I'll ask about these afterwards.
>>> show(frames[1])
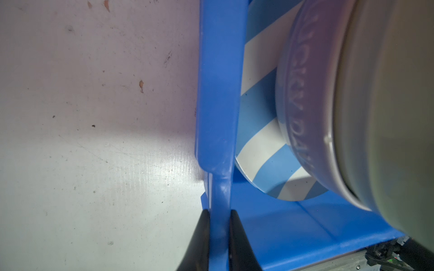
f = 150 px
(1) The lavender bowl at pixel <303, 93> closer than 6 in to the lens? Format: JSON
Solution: {"result": true}
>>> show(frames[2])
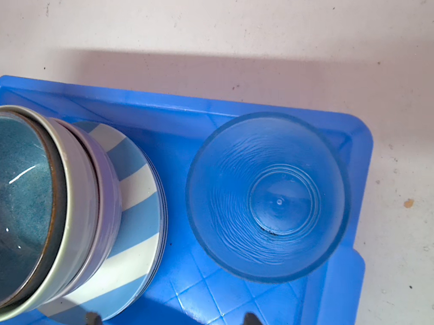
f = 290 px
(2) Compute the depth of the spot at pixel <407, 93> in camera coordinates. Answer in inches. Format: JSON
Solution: {"result_in": 11.1}
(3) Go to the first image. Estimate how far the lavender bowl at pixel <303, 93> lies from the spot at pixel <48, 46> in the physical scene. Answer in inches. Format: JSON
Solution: {"result_in": 7.5}
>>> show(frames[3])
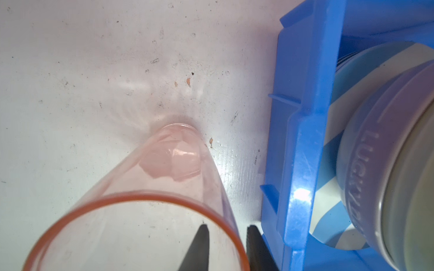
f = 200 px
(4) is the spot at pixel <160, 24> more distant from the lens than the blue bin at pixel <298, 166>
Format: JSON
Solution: {"result": true}
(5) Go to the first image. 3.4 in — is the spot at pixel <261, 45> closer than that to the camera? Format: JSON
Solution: {"result": false}
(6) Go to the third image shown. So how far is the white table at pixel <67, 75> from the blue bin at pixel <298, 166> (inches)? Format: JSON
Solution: {"result_in": 8.1}
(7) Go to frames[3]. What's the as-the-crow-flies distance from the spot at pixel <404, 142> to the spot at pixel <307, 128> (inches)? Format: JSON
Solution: {"result_in": 2.0}
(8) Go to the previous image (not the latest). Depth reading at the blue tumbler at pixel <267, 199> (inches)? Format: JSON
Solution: {"result_in": 11.4}
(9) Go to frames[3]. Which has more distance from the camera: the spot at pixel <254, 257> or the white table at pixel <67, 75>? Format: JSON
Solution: {"result": "white table at pixel <67, 75>"}
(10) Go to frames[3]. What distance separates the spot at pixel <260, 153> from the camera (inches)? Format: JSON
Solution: {"result_in": 8.9}
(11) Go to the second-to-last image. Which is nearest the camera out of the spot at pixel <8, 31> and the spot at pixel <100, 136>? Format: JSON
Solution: {"result": "spot at pixel <100, 136>"}
